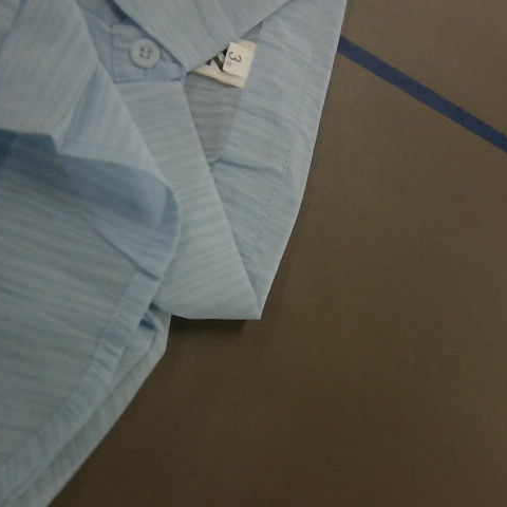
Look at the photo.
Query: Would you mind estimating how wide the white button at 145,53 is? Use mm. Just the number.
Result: 12
